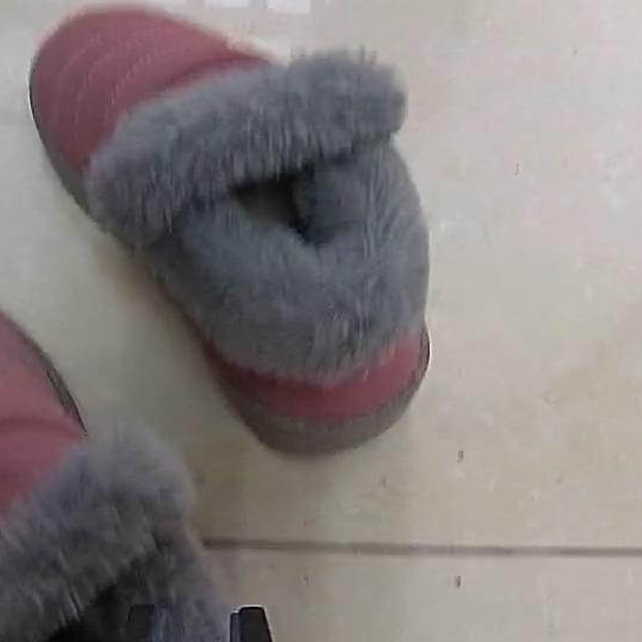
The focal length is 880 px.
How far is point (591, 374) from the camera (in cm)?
30.9
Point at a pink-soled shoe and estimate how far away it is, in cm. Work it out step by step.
Pixel: (256, 184)
Edges: (156, 277), (401, 91)
Size in the image = √((401 − 156)² + (277 − 91)²) = 308 px
Physical size ≈ 8.6 cm
Distance from the camera = focal length × physical size / size in the image = 880 × 8.6 / 308 = 24.6 cm
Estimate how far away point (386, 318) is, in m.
0.217
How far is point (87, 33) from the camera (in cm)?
30.5
